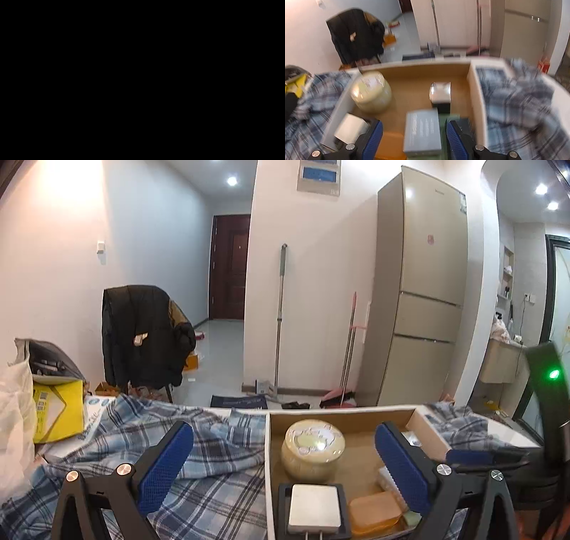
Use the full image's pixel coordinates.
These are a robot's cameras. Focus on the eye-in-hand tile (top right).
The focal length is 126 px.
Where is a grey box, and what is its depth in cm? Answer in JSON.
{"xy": [422, 133], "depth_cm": 15.4}
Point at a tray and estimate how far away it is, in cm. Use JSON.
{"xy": [474, 100], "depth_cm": 17.6}
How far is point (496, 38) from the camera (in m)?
1.012
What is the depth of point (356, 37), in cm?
118.5
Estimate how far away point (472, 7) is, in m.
1.058
